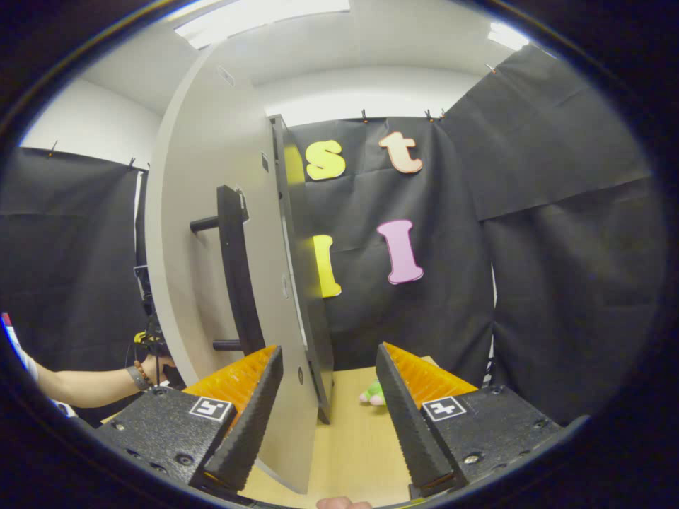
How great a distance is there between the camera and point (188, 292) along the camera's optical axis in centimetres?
11.4

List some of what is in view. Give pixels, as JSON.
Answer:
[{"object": "door", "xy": [206, 234]}]

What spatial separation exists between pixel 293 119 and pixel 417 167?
79.5 centimetres

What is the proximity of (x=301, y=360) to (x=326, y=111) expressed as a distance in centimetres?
140.9

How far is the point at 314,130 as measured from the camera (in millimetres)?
1069

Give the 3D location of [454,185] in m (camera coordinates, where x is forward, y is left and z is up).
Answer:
(0.935, -0.544, 0.369)

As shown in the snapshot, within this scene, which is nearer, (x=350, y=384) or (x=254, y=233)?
(x=254, y=233)

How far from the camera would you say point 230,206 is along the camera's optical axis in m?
0.130

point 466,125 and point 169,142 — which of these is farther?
point 466,125

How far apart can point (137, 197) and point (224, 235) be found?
57.76 inches

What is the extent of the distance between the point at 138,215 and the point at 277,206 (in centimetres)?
117.2

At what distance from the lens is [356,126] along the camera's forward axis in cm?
104.9

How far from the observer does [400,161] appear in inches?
38.65

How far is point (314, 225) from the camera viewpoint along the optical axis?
1.023 metres

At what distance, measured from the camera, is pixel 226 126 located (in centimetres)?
20.3

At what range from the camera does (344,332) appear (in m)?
0.967

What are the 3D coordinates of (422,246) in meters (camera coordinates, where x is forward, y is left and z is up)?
(0.953, -0.365, 0.042)

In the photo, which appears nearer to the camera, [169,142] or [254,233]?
[169,142]
